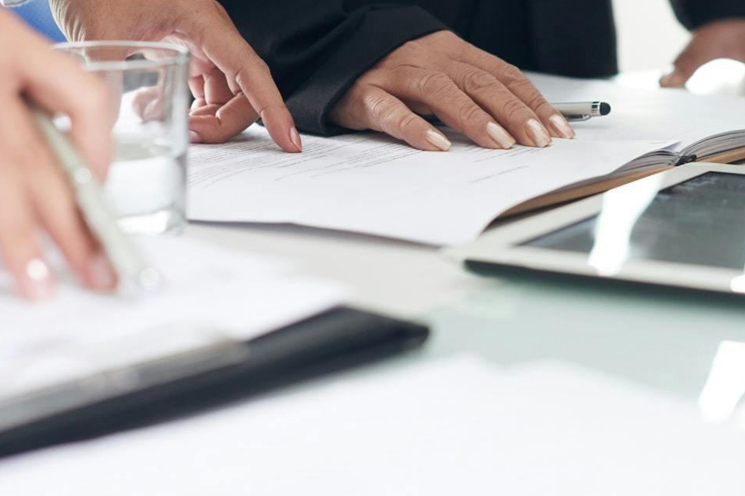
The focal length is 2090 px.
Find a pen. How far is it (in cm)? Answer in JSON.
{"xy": [96, 210], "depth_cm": 74.5}
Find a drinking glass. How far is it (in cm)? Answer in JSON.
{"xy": [143, 130], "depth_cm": 84.2}
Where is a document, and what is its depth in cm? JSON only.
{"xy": [466, 168], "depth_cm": 101.6}
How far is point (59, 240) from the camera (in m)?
0.740
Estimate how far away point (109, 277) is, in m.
0.749
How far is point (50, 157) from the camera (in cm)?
74.6
